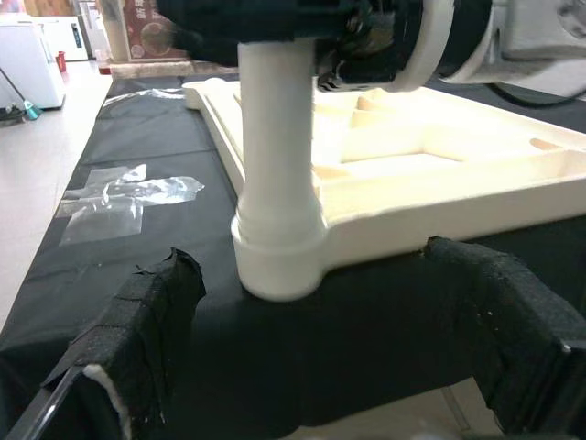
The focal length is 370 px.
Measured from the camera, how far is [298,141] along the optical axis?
195mm

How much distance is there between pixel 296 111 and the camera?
0.607 ft

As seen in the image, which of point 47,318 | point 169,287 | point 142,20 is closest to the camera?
point 169,287

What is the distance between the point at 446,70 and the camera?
191 millimetres

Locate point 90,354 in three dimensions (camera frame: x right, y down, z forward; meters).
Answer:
(-0.035, 0.023, 0.062)

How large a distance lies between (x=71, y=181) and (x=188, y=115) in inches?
10.27

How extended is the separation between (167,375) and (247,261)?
6.02 inches

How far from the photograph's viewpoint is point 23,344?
0.22 metres

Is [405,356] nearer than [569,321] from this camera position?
No

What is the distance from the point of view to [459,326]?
89 mm

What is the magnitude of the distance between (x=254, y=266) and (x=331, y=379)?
0.11 metres

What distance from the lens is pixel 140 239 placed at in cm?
30.4

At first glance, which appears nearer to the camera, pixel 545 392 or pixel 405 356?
pixel 545 392

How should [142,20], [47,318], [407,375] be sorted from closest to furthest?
[47,318]
[407,375]
[142,20]

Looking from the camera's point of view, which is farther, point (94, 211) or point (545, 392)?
point (94, 211)

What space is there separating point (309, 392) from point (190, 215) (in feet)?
0.59

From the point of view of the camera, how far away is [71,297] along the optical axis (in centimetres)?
24.5

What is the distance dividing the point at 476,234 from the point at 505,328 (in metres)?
0.22

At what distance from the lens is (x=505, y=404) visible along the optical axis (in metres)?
0.07

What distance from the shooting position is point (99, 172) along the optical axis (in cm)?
41.9

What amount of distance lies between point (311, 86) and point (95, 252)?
21.5 centimetres

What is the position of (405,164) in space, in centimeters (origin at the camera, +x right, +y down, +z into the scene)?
(12.7, -6.1, 44.9)

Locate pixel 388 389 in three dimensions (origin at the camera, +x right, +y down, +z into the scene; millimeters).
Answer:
(70, 135, 291)
